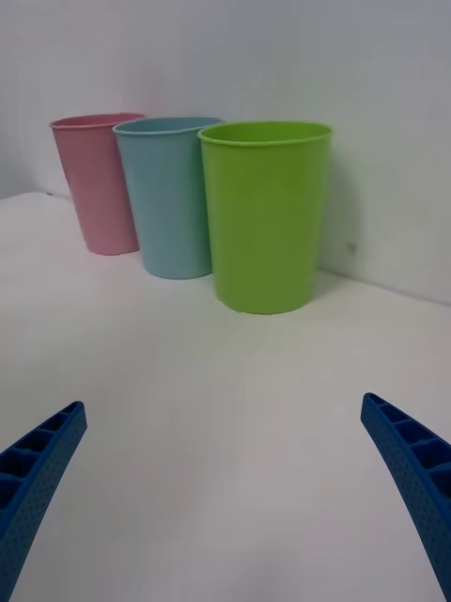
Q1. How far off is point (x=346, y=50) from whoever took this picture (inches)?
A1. about 17.3 in

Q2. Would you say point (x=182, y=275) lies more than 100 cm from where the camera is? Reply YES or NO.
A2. NO

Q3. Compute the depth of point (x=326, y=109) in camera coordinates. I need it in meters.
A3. about 0.484 m

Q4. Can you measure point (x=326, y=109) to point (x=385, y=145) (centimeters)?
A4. about 9.2 cm

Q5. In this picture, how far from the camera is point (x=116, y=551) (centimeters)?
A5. about 26.6 cm

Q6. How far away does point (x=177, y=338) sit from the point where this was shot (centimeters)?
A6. about 47.2 cm

